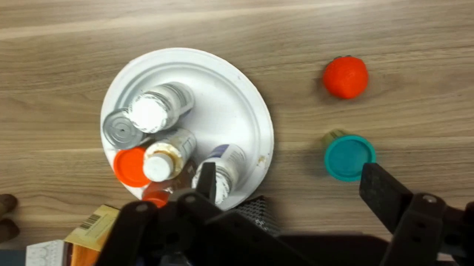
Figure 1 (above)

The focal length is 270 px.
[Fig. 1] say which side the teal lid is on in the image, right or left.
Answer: Right
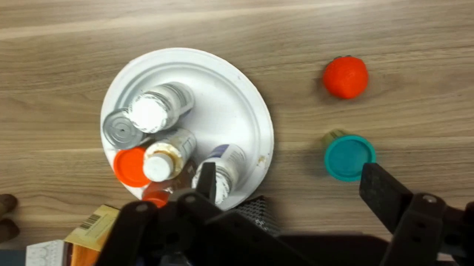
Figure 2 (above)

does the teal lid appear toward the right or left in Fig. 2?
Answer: Right
